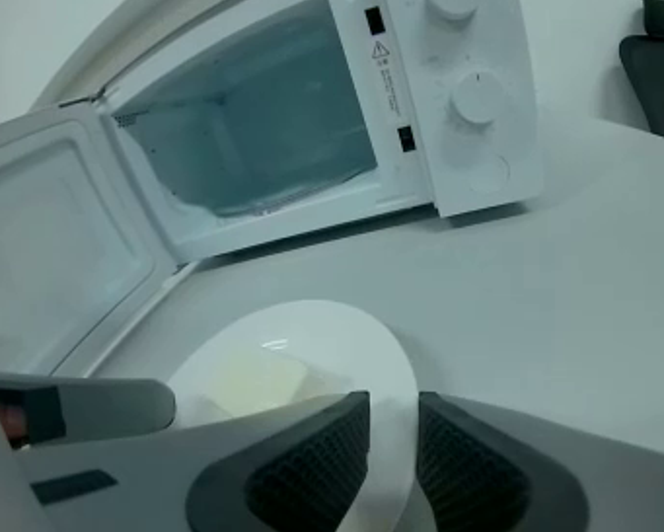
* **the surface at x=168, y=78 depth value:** 0.262 m.
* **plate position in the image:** x=289, y=345
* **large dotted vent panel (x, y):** Not in view.
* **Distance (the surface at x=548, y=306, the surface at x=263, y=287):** 0.247 m.
